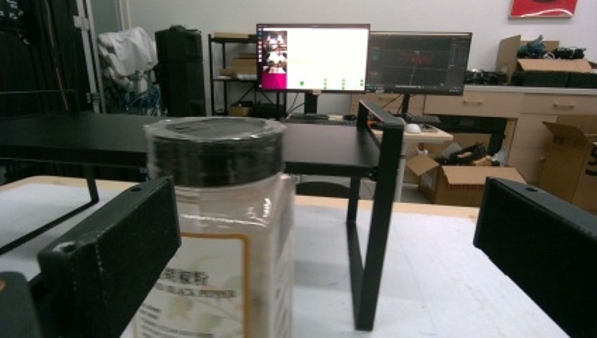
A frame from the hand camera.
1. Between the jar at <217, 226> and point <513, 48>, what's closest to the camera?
the jar at <217, 226>
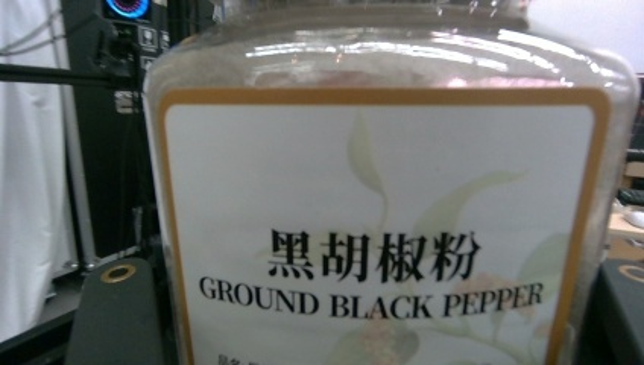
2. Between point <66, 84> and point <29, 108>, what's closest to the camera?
point <66, 84>
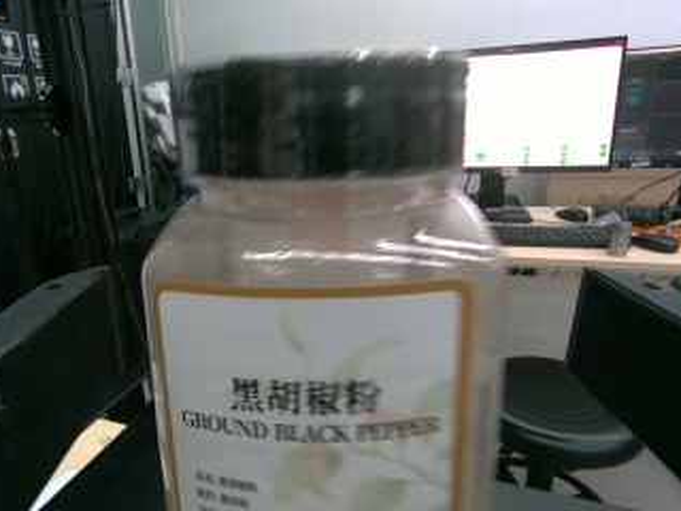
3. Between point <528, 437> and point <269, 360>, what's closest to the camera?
point <269, 360>
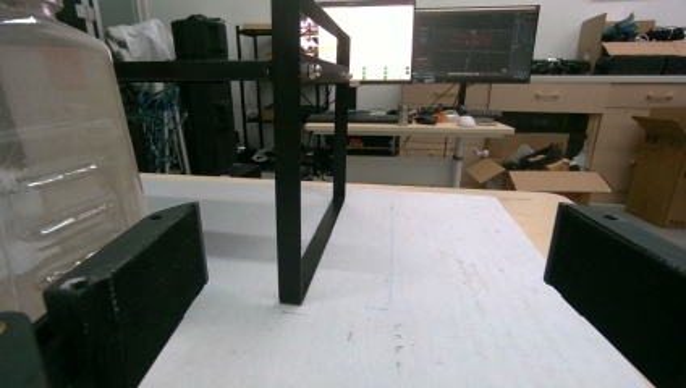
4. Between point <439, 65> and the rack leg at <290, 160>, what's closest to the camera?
the rack leg at <290, 160>
